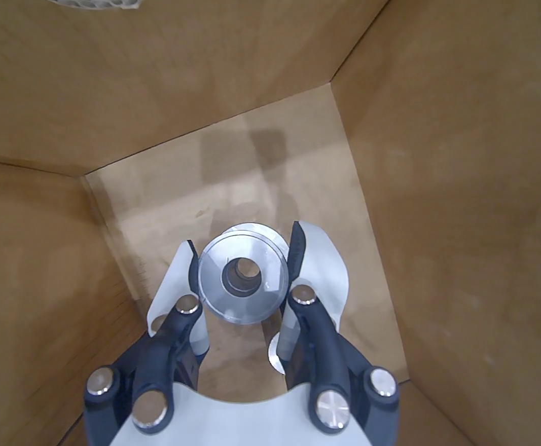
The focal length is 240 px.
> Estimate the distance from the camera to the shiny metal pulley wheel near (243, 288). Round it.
11 cm
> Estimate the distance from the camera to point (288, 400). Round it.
6 cm
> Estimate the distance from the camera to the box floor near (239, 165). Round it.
20 cm
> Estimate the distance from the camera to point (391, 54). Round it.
13 cm
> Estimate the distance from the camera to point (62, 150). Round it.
13 cm
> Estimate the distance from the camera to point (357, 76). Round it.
16 cm
